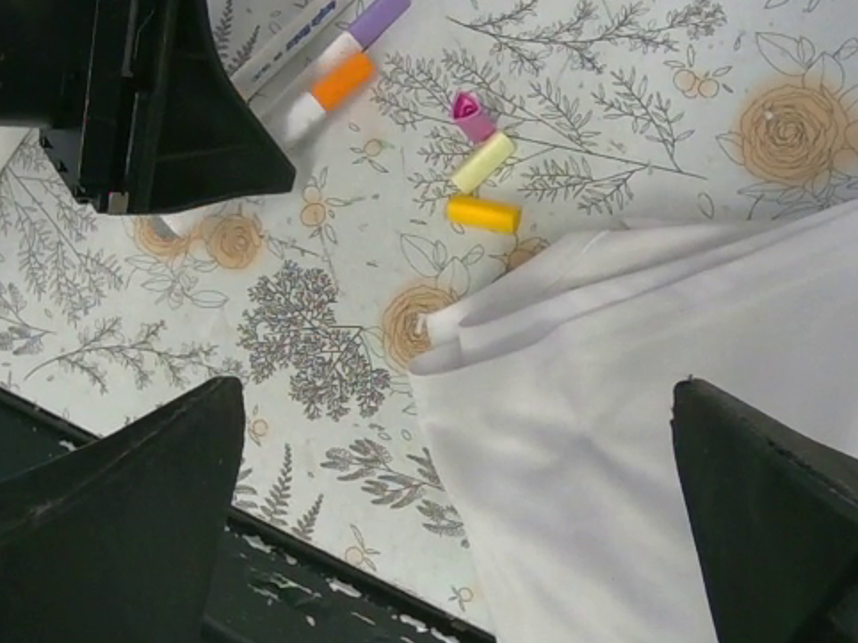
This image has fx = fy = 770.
To keep the part of the white cloth located at (849, 314) in the shot while discarding one half, right or left, which half goes?
left
To move the white cloth located at (849, 314) closer to the middle of the picture, which way would it have to go, left or right?
left
